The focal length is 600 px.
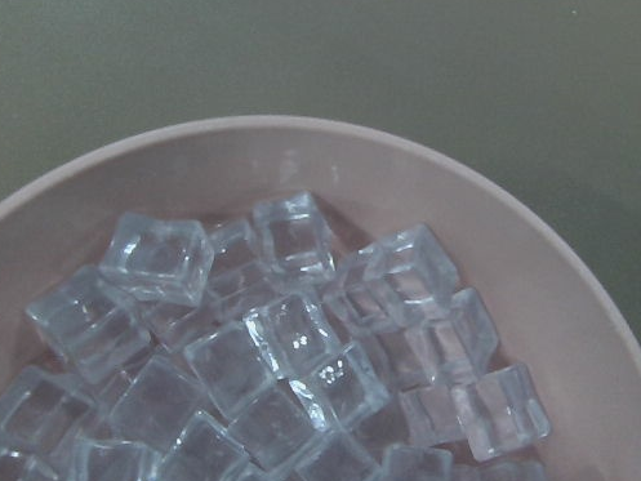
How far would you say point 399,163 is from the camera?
0.164 meters

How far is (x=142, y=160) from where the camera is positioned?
0.506ft

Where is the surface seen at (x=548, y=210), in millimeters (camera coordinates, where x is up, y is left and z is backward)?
(14, -105, -272)

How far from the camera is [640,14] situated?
0.311 metres

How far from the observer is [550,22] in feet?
0.988

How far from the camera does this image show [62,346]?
0.174m

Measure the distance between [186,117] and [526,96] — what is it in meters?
0.161

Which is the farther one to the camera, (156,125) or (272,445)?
(156,125)

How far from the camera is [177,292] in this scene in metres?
0.176

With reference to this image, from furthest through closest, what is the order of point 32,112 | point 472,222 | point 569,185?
point 569,185
point 32,112
point 472,222

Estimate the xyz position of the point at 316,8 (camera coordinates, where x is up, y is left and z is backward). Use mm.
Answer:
(110, 2, -283)

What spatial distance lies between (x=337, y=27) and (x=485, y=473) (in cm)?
20.2

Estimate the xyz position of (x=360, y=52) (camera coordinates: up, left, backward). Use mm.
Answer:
(88, -19, -280)

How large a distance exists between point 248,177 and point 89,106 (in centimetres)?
11.4

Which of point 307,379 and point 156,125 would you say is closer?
point 307,379

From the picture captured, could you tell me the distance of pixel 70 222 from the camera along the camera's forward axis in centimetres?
16.1

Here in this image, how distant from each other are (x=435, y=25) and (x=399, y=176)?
0.500 ft

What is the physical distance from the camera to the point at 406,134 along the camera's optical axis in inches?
10.70

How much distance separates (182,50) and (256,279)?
129 millimetres

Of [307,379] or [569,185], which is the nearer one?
[307,379]

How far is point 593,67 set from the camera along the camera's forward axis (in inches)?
11.71

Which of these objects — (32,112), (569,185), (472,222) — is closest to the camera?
(472,222)

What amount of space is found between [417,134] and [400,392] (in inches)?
4.98
